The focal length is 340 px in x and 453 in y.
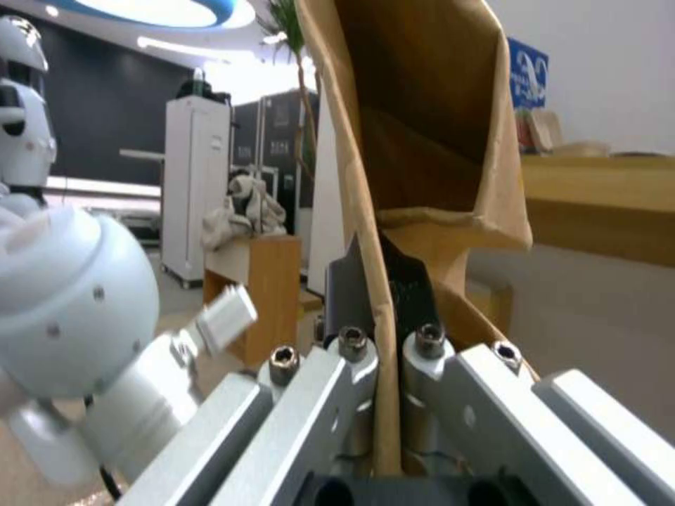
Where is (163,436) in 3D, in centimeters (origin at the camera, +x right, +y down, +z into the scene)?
(-12.4, 9.6, 24.2)

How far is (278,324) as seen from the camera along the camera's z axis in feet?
5.634

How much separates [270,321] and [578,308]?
135.0cm

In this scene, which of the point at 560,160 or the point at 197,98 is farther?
the point at 197,98

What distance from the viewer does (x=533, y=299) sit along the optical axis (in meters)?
1.539

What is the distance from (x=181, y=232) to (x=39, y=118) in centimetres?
94.1

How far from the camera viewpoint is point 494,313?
4.732ft

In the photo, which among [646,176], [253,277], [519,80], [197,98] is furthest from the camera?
[197,98]

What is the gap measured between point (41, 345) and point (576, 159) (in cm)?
122.5

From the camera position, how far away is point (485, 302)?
1417 mm

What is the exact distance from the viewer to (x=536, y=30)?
4.660ft

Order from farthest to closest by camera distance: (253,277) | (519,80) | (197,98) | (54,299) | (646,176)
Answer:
(197,98)
(253,277)
(519,80)
(646,176)
(54,299)

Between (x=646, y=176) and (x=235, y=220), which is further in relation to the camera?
(x=235, y=220)

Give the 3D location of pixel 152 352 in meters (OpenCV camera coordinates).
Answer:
(-0.135, 0.053, 0.250)

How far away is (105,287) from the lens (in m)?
0.234

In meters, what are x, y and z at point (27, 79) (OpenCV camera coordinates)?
(-1.522, -0.643, 1.681)

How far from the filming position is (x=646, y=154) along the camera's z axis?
93.1 cm

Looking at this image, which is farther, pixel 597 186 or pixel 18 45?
pixel 18 45

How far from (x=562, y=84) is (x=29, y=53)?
240.5 centimetres

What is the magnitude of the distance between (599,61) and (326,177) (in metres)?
1.612

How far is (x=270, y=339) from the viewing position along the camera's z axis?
1686mm

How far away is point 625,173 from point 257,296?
1370mm

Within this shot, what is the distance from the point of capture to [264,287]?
5.327ft
